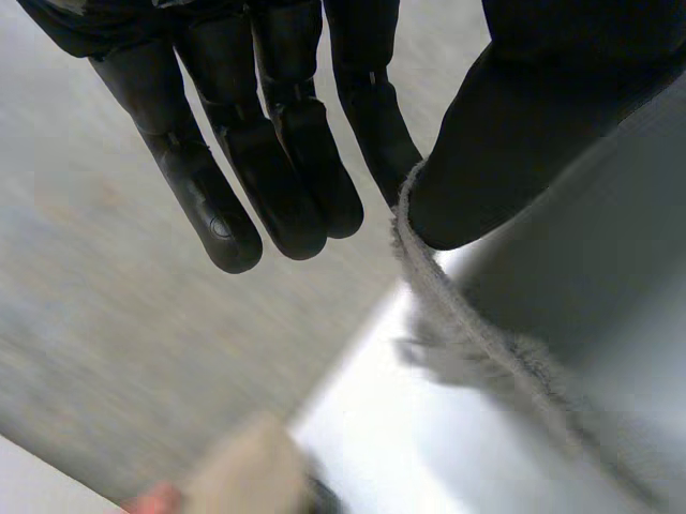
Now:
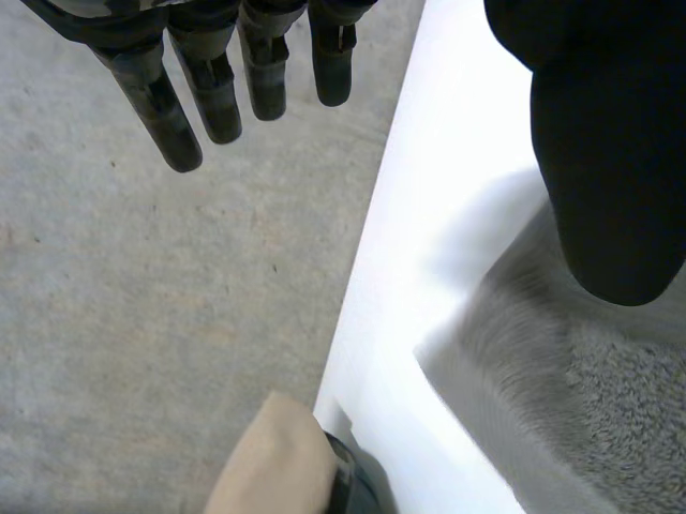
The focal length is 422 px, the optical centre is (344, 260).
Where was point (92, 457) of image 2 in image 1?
[78, 403]
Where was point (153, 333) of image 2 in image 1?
[179, 319]
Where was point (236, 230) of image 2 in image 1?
[282, 264]
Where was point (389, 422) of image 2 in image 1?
[359, 469]
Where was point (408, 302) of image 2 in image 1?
[409, 379]
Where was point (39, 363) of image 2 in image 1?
[77, 304]
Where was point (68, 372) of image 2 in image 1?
[95, 321]
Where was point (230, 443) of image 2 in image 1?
[196, 441]
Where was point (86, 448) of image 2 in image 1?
[77, 392]
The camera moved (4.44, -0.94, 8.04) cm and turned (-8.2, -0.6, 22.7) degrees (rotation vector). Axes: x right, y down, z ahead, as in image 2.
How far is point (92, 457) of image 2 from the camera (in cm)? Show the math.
In image 1: (78, 403)
Lens distortion: small
Without the rotation = (78, 403) rotated by (8.2, 0.6, -22.7) degrees = (157, 423)
Parallax in x = 157 - 92 = 65 px
Pixels from centre = 157 - 344 = -187 px
Depth = (focal length · move right - pixels from centre · move ahead) / parallax = (422 · 4.44 - (-187) · 8.04) / 65 = (1873.68 - (-1503.48)) / 65 = 3377.16 / 65 = 52.0 cm
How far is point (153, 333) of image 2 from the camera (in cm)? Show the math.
In image 1: (179, 319)
Lens distortion: small
Without the rotation = (179, 319) rotated by (8.2, 0.6, -22.7) degrees = (210, 316)
Parallax in x = 210 - 153 = 57 px
Pixels from centre = 210 - 344 = -134 px
Depth = (focal length · move right - pixels from centre · move ahead) / parallax = (422 · 4.44 - (-134) · 8.04) / 57 = (1873.68 - (-1077.36)) / 57 = 2951.04 / 57 = 51.8 cm
